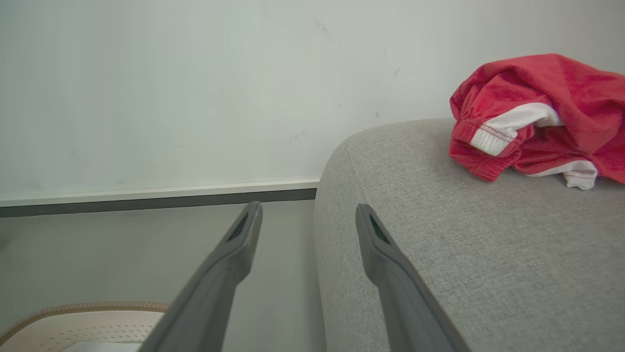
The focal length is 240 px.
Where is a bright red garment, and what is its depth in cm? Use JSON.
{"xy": [539, 104], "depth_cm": 15.5}
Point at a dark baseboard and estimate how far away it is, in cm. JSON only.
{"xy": [294, 194], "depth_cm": 70.4}
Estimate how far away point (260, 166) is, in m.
0.642
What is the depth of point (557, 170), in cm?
18.5
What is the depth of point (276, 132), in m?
0.584
